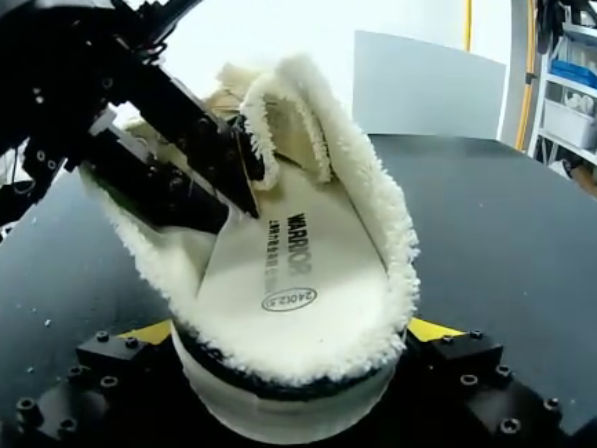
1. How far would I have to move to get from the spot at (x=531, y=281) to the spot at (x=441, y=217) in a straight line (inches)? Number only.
3.3
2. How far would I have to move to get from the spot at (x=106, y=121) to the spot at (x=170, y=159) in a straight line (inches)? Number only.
1.5
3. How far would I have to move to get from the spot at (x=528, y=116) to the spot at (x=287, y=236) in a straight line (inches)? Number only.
88.9
